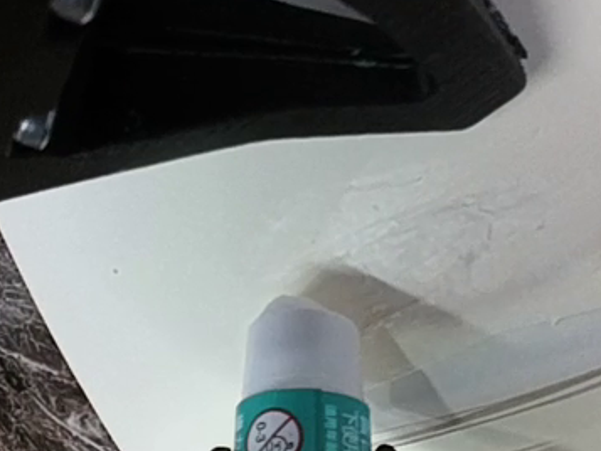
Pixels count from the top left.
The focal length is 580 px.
how far away is the point at [590, 238] from the camera in this shot
Use a full sentence.
From the lens, the point at [590, 238] is about 3.5 in away.

how far away is the point at [147, 47] from the camera in this shot
Use a full sentence.
From the lens, the point at [147, 47] is about 2.8 in away.

how far away is the point at [499, 266] from the camera in this shot
Use a full sentence.
From the lens, the point at [499, 266] is about 3.7 in away.

